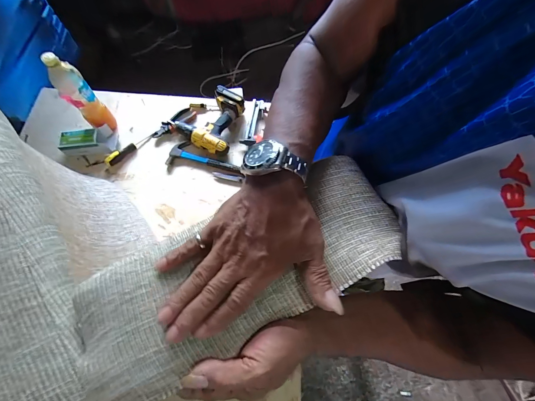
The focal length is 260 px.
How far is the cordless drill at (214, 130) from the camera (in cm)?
87.6
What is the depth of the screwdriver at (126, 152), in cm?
85.8
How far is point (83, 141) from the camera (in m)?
0.81
